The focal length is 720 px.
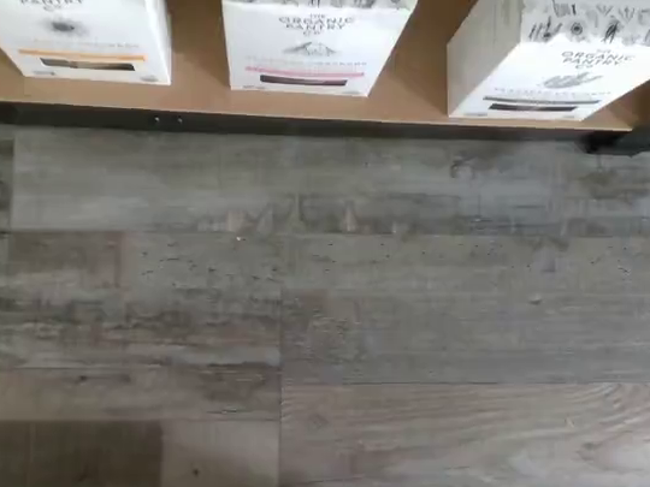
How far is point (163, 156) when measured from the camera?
685 millimetres

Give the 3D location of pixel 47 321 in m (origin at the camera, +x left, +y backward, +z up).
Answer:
(0.251, -0.655, -0.071)

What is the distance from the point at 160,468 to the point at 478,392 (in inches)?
11.92

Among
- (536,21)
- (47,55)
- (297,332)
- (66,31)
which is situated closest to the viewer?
(536,21)

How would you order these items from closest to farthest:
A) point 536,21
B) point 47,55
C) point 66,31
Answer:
1. point 536,21
2. point 66,31
3. point 47,55

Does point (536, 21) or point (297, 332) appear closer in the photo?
point (536, 21)

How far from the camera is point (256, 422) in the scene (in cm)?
66.3

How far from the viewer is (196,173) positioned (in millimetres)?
687

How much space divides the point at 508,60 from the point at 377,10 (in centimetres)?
10.1

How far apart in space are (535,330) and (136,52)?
44.0cm

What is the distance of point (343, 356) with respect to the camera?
2.228ft

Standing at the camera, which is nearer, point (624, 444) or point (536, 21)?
point (536, 21)

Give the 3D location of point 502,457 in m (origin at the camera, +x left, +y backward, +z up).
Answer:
(-0.167, -0.684, -0.202)

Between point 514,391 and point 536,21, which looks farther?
point 514,391

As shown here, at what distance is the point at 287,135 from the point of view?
70.2cm

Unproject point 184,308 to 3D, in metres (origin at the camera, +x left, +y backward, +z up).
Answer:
(0.130, -0.669, -0.060)

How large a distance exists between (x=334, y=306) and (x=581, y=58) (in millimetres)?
310

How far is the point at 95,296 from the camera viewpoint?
0.662 m

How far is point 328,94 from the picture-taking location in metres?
0.631

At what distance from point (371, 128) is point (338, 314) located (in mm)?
183

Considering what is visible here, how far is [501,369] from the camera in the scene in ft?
2.278

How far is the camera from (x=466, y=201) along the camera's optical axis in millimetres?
712

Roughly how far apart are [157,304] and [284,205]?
0.152 meters
